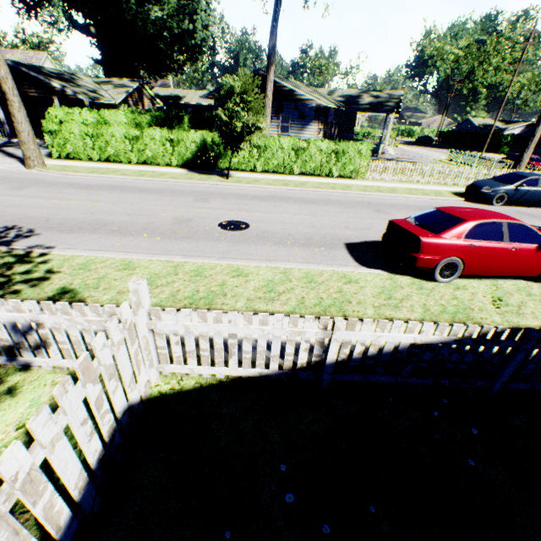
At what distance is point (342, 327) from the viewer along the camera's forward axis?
3.39 m

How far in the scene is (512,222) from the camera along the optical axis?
6.48 metres

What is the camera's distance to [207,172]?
16859 millimetres

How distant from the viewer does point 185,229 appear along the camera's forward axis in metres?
9.00

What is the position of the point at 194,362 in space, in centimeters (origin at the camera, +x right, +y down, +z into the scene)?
(-108, 131, 385)

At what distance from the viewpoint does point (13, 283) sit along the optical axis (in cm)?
563

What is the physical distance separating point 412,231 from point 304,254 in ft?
9.30

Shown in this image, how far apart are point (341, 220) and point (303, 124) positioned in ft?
54.8

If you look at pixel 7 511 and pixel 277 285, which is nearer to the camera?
pixel 7 511

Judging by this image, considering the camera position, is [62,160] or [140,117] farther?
[140,117]

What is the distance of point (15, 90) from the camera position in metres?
13.4

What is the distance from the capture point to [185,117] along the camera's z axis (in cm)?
2930

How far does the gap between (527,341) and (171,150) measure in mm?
18950

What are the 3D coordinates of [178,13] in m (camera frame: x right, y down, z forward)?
(-10.11, -28.28, 29.81)

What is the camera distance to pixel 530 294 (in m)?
6.56

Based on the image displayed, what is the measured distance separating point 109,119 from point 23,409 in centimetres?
2293

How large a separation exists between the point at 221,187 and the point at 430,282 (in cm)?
1113

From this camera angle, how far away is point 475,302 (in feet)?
20.1

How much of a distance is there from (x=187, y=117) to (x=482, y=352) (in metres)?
33.1

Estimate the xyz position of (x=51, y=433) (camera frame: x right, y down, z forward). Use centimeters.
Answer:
(-158, 117, 195)

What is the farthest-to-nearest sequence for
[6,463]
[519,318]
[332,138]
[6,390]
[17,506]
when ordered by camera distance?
[332,138] > [519,318] > [6,390] > [17,506] > [6,463]

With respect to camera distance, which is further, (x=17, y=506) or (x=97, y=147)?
(x=97, y=147)

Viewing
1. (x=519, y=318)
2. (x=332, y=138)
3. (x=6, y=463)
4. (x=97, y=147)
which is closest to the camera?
(x=6, y=463)
